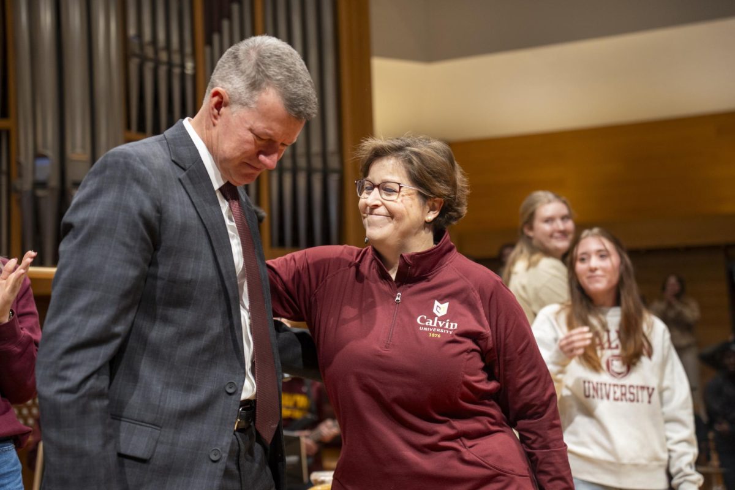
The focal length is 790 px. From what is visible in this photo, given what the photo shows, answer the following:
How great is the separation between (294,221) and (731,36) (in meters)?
3.48

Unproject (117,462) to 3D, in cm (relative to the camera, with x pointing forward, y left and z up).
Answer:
(142, 45, -39)

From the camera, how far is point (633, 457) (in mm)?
2855

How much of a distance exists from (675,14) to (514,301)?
4.33 m

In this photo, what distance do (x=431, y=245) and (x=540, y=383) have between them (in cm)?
45

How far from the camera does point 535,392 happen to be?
6.53 ft

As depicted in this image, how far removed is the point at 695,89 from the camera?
660 centimetres

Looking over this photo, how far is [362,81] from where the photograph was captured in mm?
4922

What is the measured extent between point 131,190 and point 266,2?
3585 millimetres

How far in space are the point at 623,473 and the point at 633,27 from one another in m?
3.82

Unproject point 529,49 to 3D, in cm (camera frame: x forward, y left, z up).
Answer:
(584, -120, 145)

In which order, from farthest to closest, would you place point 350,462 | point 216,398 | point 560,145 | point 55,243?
point 560,145 > point 55,243 > point 350,462 > point 216,398

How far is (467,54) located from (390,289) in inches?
171

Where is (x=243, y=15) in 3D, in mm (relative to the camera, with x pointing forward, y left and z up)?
(4742, 746, 1379)

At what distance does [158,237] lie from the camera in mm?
1514

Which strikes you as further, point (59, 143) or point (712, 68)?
point (712, 68)

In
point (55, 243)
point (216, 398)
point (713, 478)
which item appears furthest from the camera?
point (713, 478)

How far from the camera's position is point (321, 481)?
2682 millimetres

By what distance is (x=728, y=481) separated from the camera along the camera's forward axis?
4.81 m

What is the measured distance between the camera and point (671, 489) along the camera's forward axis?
2.99 meters

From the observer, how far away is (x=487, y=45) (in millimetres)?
5949

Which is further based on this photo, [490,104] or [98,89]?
[490,104]

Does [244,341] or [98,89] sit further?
[98,89]
